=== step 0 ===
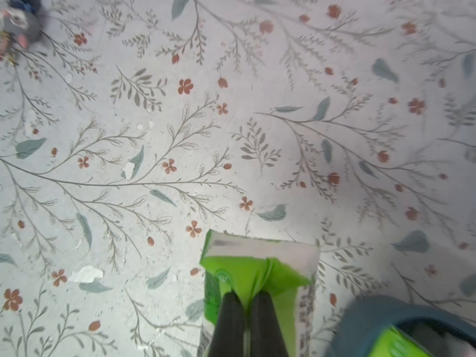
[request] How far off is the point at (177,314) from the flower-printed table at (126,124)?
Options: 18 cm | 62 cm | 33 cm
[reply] 18 cm
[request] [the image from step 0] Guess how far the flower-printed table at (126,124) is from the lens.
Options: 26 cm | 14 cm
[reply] 26 cm
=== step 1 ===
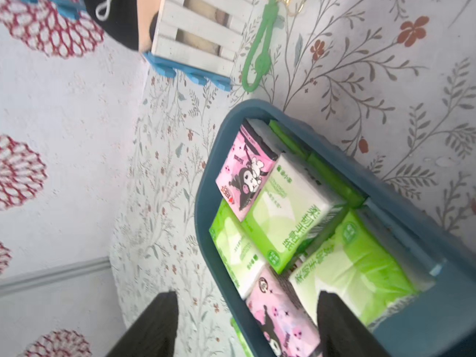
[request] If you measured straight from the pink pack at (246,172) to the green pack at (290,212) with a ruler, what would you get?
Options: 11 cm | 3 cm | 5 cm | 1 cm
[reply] 5 cm
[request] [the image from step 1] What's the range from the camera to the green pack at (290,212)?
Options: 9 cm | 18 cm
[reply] 18 cm
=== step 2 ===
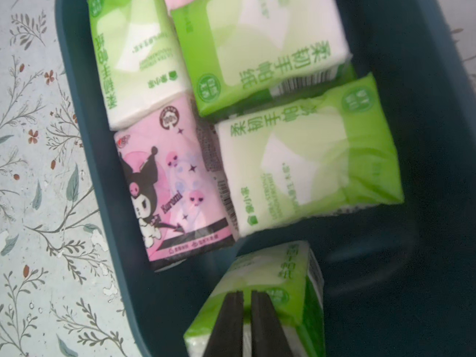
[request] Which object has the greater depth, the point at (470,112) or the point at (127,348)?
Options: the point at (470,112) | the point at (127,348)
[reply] the point at (127,348)
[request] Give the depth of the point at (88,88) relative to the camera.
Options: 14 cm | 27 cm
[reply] 14 cm
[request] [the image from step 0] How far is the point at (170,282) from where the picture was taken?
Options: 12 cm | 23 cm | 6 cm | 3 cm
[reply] 23 cm
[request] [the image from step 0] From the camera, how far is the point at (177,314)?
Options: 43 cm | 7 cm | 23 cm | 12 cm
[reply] 23 cm
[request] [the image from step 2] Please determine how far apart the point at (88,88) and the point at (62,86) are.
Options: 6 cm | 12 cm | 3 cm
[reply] 12 cm
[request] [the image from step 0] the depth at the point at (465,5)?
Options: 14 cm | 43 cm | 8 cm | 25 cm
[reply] 25 cm
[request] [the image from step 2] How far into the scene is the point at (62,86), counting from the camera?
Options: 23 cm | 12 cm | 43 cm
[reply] 23 cm
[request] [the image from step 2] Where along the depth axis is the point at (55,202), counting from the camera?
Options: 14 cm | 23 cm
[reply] 23 cm
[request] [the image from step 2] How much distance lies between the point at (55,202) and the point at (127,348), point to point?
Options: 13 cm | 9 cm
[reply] 13 cm
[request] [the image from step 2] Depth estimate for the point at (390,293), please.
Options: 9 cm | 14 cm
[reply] 14 cm
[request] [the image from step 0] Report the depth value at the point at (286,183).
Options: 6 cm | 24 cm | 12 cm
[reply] 24 cm
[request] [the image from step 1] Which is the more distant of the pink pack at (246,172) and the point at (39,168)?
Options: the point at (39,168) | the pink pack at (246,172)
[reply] the point at (39,168)
